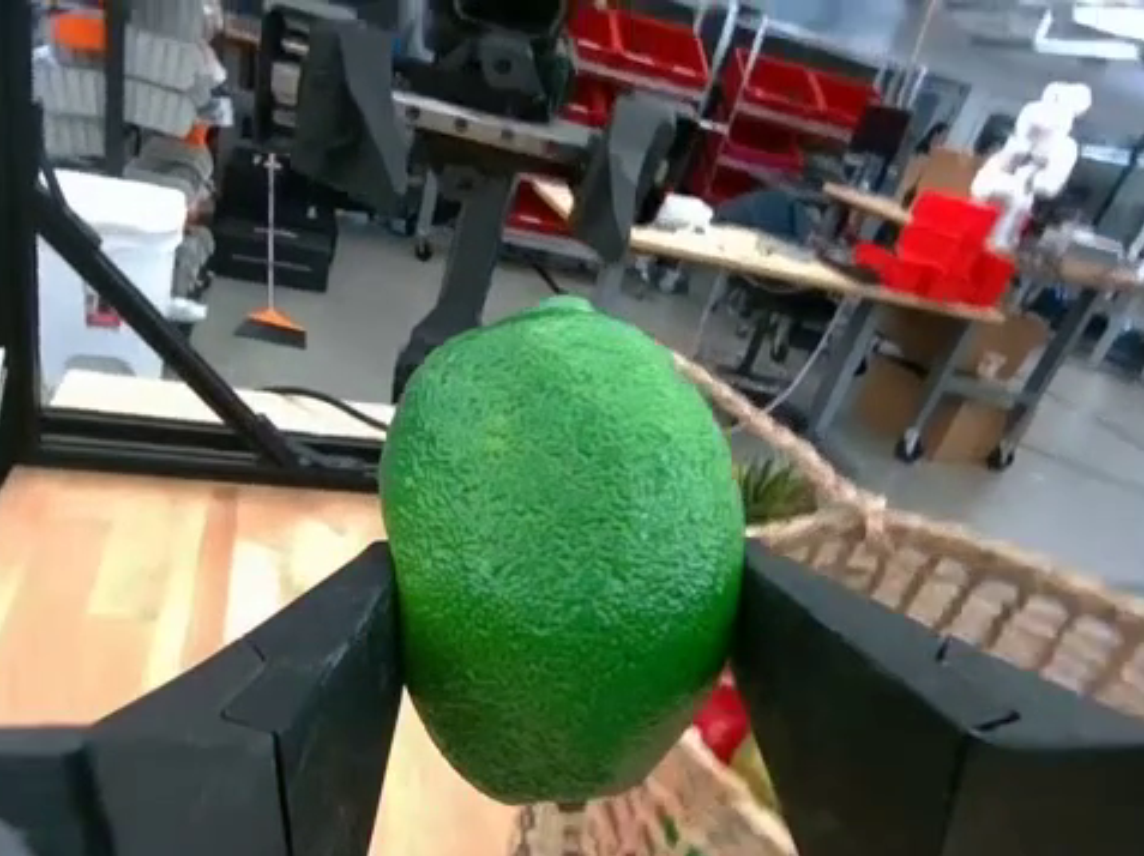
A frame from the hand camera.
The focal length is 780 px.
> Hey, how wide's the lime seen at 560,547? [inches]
1.7 inches
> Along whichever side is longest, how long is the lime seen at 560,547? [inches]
2.4 inches
